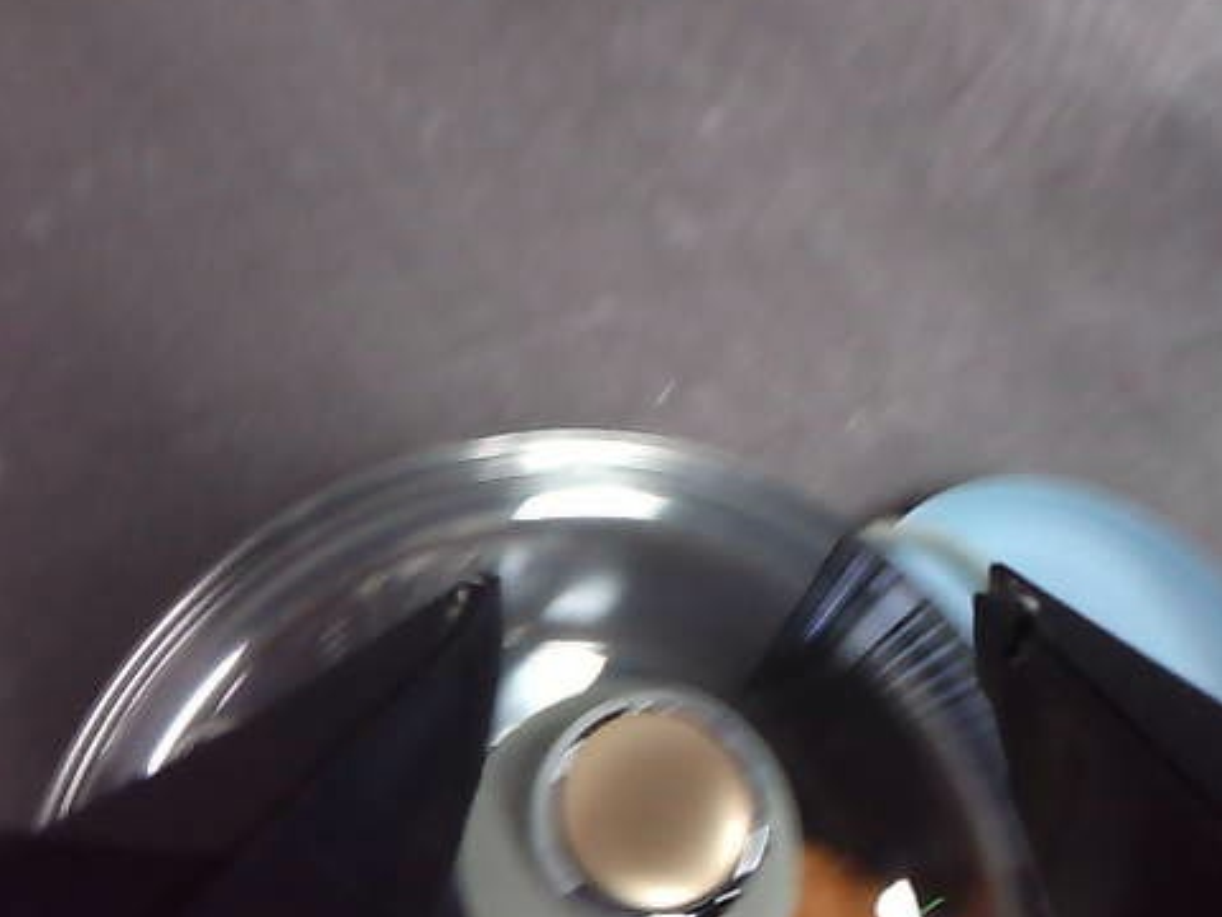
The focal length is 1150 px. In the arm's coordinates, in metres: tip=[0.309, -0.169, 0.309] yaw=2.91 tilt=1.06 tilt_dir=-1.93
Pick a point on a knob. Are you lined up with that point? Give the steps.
Knob: at (650, 816)
Spot straight below the gripper: (623, 883)
Gap right in the picture ≈ 0.004 m
Gap up in the picture ≈ 0.012 m
Picture right, in the arm's axes = (cos(yaw), sin(yaw)) = (cos(2.91), sin(2.91)) = (-0.973, 0.230)
Picture up, in the arm's axes = (-sin(yaw), cos(yaw)) = (-0.230, -0.973)
Move = gap right × picture right + gap up × picture up = 0.004 × (-0.973, 0.230) + 0.012 × (-0.230, -0.973) = (-0.007, -0.011) m
Target = tip + move = (0.309, -0.169) + (-0.007, -0.011) = (0.302, -0.180) m
Length of the move = √((-0.007)² + (-0.011)²) = 0.013 m
Lined up (within 0.02 m)? 0.013 < 0.02, so yes
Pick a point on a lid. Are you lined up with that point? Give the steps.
Lid: at (523, 554)
Spot straight below the gripper: (623, 883)
Gap right in the picture ≈ -0.027 m
Gap up in the picture ≈ 0.119 m
Picture right, in the arm's axes = (cos(yaw), sin(yaw)) = (cos(2.91), sin(2.91)) = (-0.973, 0.230)
Picture up, in the arm's axes = (-sin(yaw), cos(yaw)) = (-0.230, -0.973)
Move = gap right × picture right + gap up × picture up = -0.027 × (-0.973, 0.230) + 0.119 × (-0.230, -0.973) = (-0.001, -0.122) m
Target = tip + move = (0.309, -0.169) + (-0.001, -0.122) = (0.308, -0.291) m
Length of the move = √((-0.001)² + (-0.122)²) = 0.122 m
Lined up (within 0.02 m)? 0.122 ≥ 0.02, so no
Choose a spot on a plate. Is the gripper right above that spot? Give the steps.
Plate: at (1106, 587)
Spot straight below the gripper: (623, 883)
Gap right in the picture ≈ 0.228 m
Gap up in the picture ≈ 0.188 m
Picture right, in the arm's axes = (cos(yaw), sin(yaw)) = (cos(2.91), sin(2.91)) = (-0.973, 0.230)
Picture up, in the arm's axes = (-sin(yaw), cos(yaw)) = (-0.230, -0.973)
Move = gap right × picture right + gap up × picture up = 0.228 × (-0.973, 0.230) + 0.188 × (-0.230, -0.973) = (-0.265, -0.130) m
Target = tip + move = (0.309, -0.169) + (-0.265, -0.130) = (0.044, -0.299) m
Length of the move = √((-0.265)² + (-0.130)²) = 0.295 m
Lined up (within 0.02 m)? 0.295 ≥ 0.02, so no
